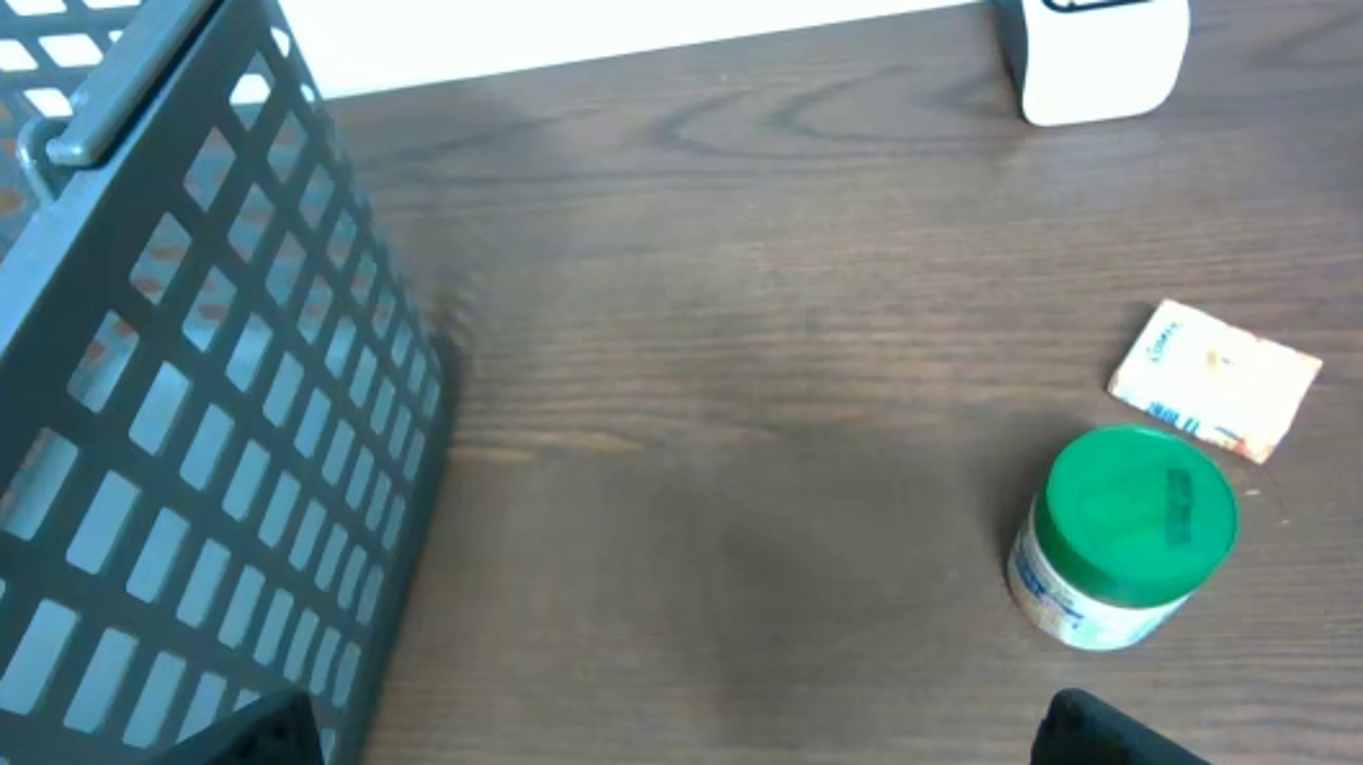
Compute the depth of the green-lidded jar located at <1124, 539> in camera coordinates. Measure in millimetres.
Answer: 303 mm
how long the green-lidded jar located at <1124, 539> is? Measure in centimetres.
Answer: 9.7 cm
